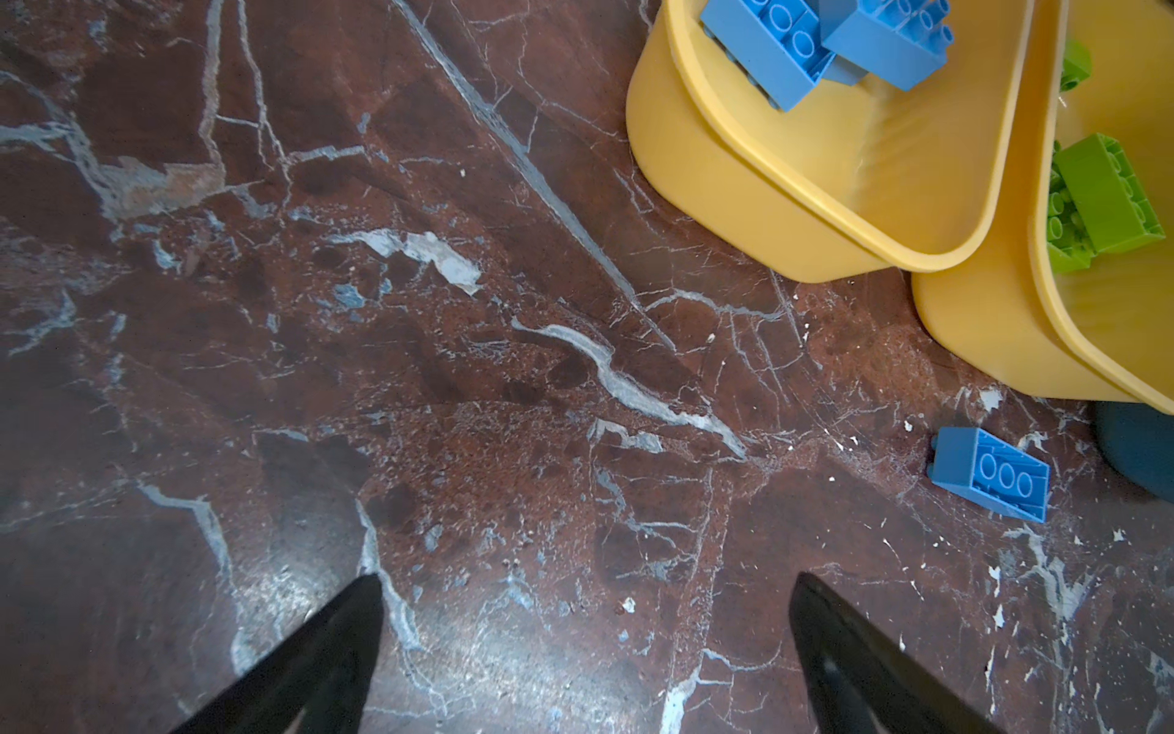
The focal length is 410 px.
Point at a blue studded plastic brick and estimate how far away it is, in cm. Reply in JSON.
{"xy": [980, 467], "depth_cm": 22.2}
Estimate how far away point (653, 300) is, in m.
0.194
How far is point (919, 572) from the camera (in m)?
0.232
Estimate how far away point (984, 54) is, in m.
0.201
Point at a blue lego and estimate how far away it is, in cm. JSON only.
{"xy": [894, 37], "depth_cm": 19.6}
